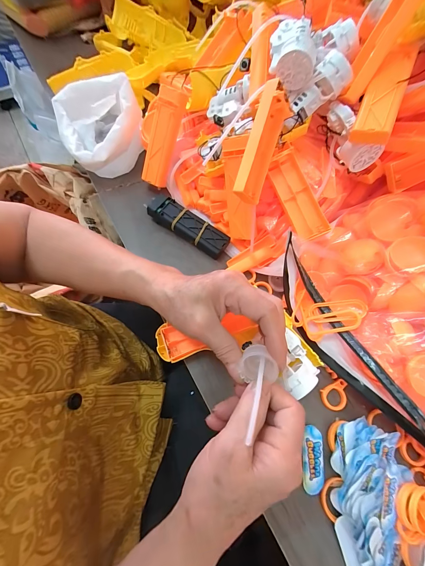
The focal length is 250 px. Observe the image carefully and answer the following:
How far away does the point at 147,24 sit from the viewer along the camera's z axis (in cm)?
44.1

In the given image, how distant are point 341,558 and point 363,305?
222mm

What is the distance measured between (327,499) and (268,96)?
37.4 cm

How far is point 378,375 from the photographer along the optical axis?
0.218 meters

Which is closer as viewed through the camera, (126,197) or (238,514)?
(238,514)

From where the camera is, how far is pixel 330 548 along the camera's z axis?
222 mm

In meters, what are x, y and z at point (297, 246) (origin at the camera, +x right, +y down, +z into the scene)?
(0.085, -0.037, 0.254)

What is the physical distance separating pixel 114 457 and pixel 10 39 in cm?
208.7

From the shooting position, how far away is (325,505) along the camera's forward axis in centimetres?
22.7

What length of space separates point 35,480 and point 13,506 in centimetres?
1.6

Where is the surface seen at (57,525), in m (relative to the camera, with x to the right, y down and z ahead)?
(-0.095, 0.149, 0.155)

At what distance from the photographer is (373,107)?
0.229 metres

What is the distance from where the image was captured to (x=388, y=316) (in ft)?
0.779

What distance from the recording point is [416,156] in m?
0.259

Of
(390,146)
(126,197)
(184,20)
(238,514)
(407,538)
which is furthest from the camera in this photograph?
(184,20)

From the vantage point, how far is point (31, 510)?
14.4 cm

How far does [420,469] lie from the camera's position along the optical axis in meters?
0.240

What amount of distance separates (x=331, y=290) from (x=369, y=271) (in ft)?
0.130

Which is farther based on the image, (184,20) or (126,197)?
(184,20)

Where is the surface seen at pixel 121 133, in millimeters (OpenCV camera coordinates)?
(-112, -184, 310)

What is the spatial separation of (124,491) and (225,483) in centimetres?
15.8

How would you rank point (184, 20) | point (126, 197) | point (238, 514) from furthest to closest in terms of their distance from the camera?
1. point (184, 20)
2. point (126, 197)
3. point (238, 514)
